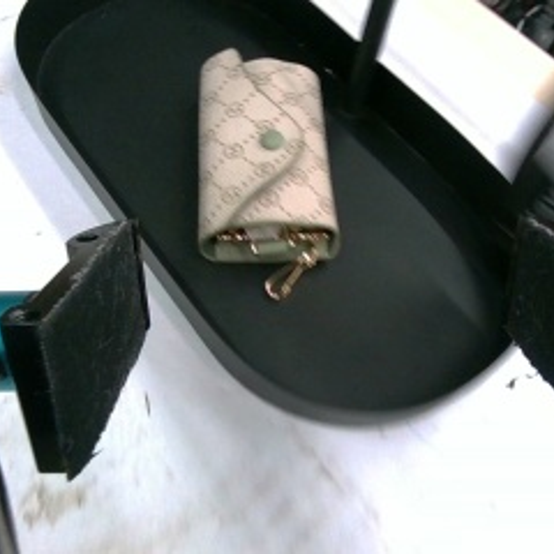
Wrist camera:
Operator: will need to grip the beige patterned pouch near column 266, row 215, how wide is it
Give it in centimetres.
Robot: 5.8 cm
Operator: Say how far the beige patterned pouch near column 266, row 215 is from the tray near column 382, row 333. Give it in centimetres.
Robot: 7.0 cm
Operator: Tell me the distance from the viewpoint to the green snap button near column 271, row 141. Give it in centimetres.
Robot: 21.8 cm
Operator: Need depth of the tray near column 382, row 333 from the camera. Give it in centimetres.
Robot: 21.5 cm
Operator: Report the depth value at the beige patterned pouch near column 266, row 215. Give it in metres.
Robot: 0.209 m
